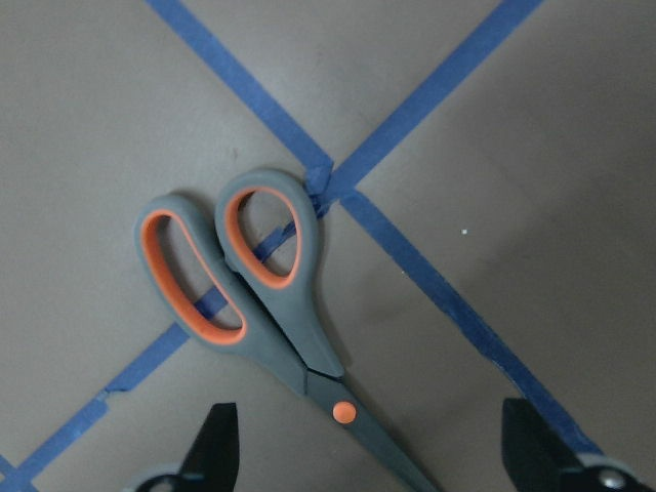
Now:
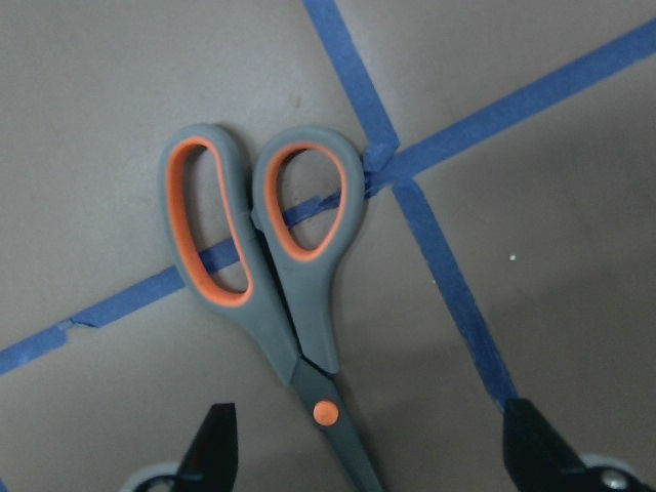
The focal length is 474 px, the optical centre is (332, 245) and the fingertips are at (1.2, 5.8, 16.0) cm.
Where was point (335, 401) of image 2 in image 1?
[349, 400]
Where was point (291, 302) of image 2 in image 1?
[283, 325]
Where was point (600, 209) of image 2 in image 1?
[529, 166]
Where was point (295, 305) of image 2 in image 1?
[287, 327]
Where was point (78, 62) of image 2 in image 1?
[44, 171]
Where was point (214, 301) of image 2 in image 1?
[218, 342]
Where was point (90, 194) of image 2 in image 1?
[88, 280]
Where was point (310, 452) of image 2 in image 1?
[343, 450]
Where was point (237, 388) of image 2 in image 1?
[263, 411]
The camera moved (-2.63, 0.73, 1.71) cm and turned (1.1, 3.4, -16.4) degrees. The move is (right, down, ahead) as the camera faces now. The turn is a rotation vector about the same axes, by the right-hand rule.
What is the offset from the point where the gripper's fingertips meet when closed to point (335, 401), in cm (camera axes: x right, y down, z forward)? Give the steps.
In image 1: (349, 400)
Lens distortion: small
Corrected for the turn = (349, 400) rotated by (-1.1, -3.4, 16.4) degrees = (275, 405)
Parallax in x = 275 - 335 = -60 px
Pixels from centre = 275 - 332 = -57 px
Depth = (focal length × move right - pixels from centre × move ahead) / parallax = (474 × (-2.63) - (-57) × 1.71) / (-60) = (-1246.62 - (-97.47)) / (-60) = -1149.15 / (-60) = 19.2 cm
Right of the camera = (x - centre x) × depth / focal length = (335 - 332) × 19.2 / 474 = 0.1 cm
Down from the camera = (y - centre y) × depth / focal length = (401 - 245) × 19.2 / 474 = 6.3 cm
From the fingertips = (right, down, depth) - fingertips = (0.1, 6.3, 19.2) - (1.2, 5.8, 16.0) = (-1.1, 0.5, 3.2) cm
Is that point where the fingertips would close? no
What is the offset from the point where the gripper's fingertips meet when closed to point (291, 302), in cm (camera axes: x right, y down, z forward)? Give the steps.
In image 1: (283, 325)
Lens distortion: small
Corrected for the turn = (283, 325) rotated by (-1.1, -3.4, 16.4) degrees = (232, 314)
Parallax in x = 232 - 291 = -59 px
Pixels from centre = 232 - 332 = -100 px
Depth = (focal length × move right - pixels from centre × move ahead) / parallax = (474 × (-2.63) - (-100) × 1.71) / (-59) = (-1246.62 - (-171)) / (-59) = -1075.62 / (-59) = 18.2 cm
Right of the camera = (x - centre x) × depth / focal length = (291 - 332) × 18.2 / 474 = -1.6 cm
Down from the camera = (y - centre y) × depth / focal length = (302 - 245) × 18.2 / 474 = 2.2 cm
From the fingertips = (right, down, depth) - fingertips = (-1.6, 2.2, 18.2) - (1.2, 5.8, 16.0) = (-2.8, -3.6, 2.2) cm
Is that point where the fingertips would close? no
